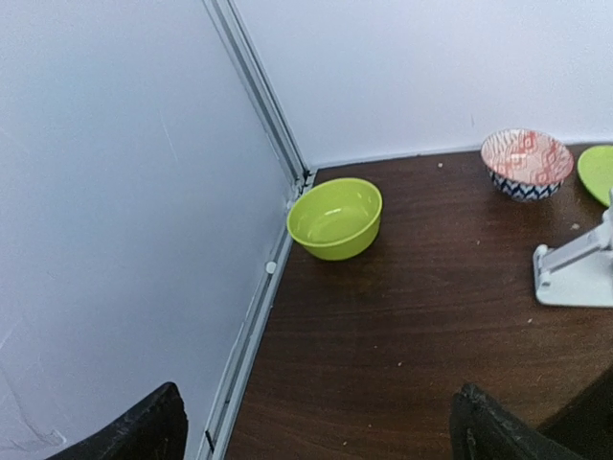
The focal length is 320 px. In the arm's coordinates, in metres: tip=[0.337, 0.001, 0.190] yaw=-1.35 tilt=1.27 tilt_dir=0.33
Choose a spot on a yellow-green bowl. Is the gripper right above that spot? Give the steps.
Yellow-green bowl: at (335, 219)
Where the gripper would land: below the image
Gap right in the image ≈ -0.032 m
Gap up in the image ≈ 0.286 m
Image right, in the arm's axes = (cos(yaw), sin(yaw)) = (cos(-1.35), sin(-1.35)) = (0.219, -0.976)
Image up, in the arm's axes = (-sin(yaw), cos(yaw)) = (0.976, 0.219)
Move = gap right * image right + gap up * image up = -0.032 * (0.219, -0.976) + 0.286 * (0.976, 0.219) = (0.272, 0.094) m
Goal = tip + move = (0.337, 0.001) + (0.272, 0.094) = (0.609, 0.095) m
Distance to move = sqrt(0.272^2 + 0.094^2) = 0.288 m
Lined up (within 0.02 m)? 0.288 >= 0.02, so no
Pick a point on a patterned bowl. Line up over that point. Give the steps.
Patterned bowl: at (529, 163)
Where the gripper would land: below the image
Gap right in the image ≈ 0.244 m
Gap up in the image ≈ 0.302 m
Image right, in the arm's axes = (cos(yaw), sin(yaw)) = (cos(-1.35), sin(-1.35)) = (0.219, -0.976)
Image up, in the arm's axes = (-sin(yaw), cos(yaw)) = (0.976, 0.219)
Move = gap right * image right + gap up * image up = 0.244 * (0.219, -0.976) + 0.302 * (0.976, 0.219) = (0.348, -0.172) m
Goal = tip + move = (0.337, 0.001) + (0.348, -0.172) = (0.685, -0.171) m
Distance to move = sqrt(0.348^2 + (-0.172)^2) = 0.388 m
Already lined up (within 0.02 m)? 0.388 >= 0.02, so no
